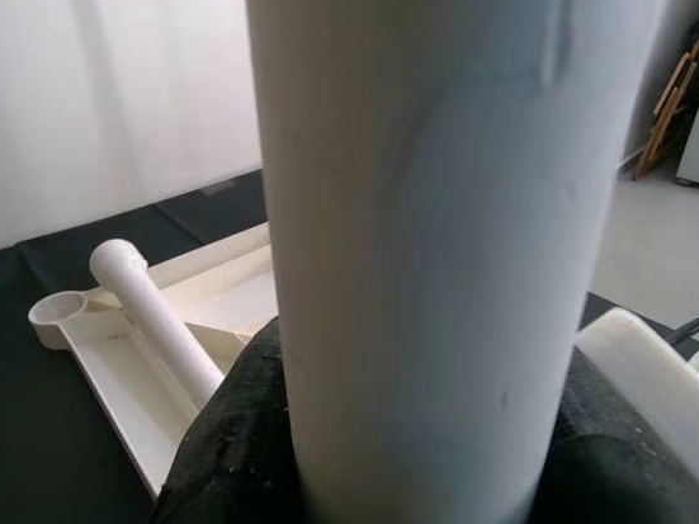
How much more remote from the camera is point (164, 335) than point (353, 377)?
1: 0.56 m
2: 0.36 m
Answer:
2
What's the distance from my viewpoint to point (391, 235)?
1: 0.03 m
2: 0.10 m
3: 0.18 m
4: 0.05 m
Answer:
4
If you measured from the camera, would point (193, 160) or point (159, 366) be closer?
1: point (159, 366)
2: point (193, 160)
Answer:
1
